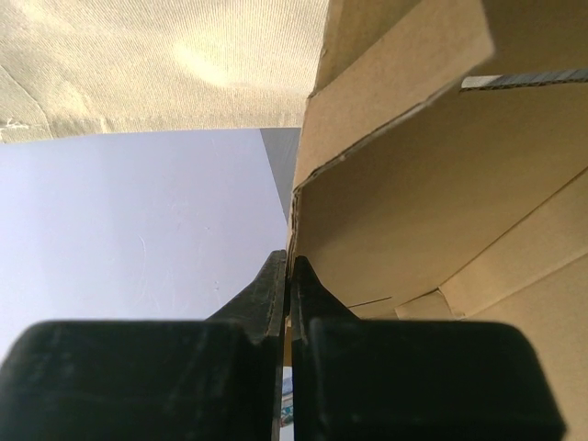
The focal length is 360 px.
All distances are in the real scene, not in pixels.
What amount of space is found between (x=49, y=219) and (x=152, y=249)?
0.694ft

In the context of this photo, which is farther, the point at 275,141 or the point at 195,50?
the point at 275,141

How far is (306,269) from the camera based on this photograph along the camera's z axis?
0.403 feet

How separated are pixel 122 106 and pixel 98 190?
626 millimetres

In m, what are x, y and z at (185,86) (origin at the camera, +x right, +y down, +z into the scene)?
(-0.063, -0.076, 0.205)

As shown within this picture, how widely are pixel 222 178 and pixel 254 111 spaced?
59.0cm

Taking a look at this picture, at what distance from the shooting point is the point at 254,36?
155mm

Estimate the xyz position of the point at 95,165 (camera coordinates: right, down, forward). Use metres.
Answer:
(-0.428, -0.116, 0.763)

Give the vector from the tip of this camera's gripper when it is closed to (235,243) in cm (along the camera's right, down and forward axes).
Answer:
(-12.5, 3.3, 62.4)

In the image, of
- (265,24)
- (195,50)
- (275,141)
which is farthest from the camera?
(275,141)

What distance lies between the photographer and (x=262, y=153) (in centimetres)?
84.0

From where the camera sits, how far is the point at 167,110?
0.218 m

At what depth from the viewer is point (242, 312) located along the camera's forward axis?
85 mm

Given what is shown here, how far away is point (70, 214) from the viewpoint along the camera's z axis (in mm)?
728

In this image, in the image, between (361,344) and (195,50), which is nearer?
(361,344)

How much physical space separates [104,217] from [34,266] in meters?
0.155

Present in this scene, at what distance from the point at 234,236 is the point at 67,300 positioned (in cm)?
34.3

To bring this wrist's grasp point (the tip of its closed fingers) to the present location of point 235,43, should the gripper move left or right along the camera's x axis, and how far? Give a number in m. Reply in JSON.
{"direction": "left", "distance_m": 0.024}

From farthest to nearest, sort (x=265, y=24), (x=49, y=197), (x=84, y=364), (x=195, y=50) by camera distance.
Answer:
(x=49, y=197) → (x=195, y=50) → (x=265, y=24) → (x=84, y=364)

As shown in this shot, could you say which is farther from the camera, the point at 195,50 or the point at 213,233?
the point at 213,233

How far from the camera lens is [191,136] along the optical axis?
0.819m

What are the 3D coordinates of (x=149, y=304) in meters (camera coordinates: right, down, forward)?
(-0.290, 0.168, 0.712)

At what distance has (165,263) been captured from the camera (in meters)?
0.737

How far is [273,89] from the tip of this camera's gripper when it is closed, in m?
0.109

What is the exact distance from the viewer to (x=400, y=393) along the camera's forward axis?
3.1cm

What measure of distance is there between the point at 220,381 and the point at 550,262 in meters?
0.218

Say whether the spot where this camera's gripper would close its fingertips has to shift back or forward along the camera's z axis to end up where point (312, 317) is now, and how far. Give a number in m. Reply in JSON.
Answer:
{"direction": "back", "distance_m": 0.066}
